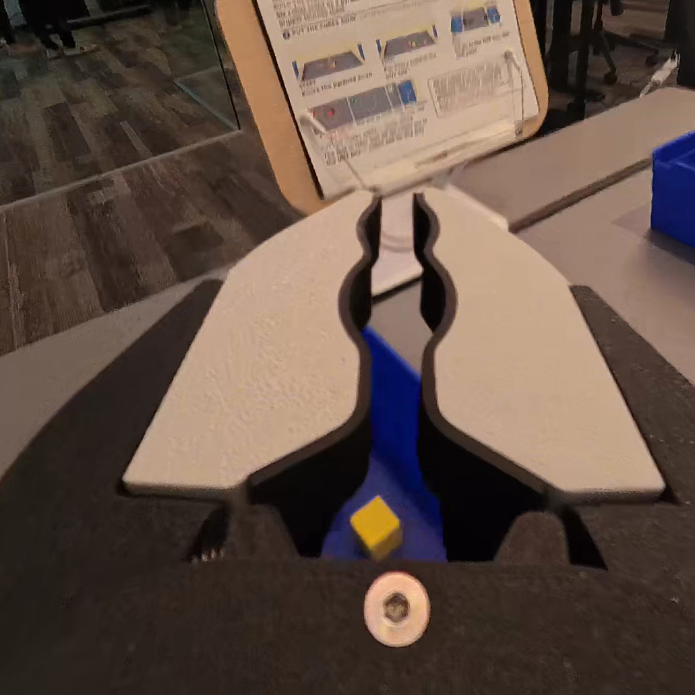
**Estimate depth: point (389, 75).**
~478 mm

**Range to point (132, 160)?**
~2769 mm

**How far is point (657, 374) from where the picture was taken?**
~77 mm

